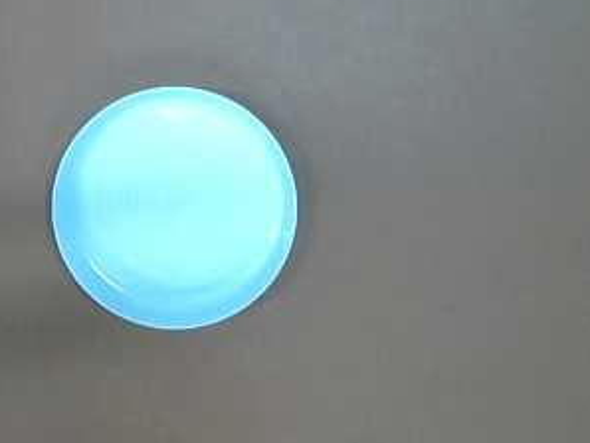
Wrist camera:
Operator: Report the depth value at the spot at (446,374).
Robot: It's 63 cm away.
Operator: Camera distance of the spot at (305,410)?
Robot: I'd say 63 cm.
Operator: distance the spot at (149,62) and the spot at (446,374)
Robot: The distance is about 34 cm.
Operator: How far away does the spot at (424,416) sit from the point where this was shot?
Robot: Its depth is about 64 cm.
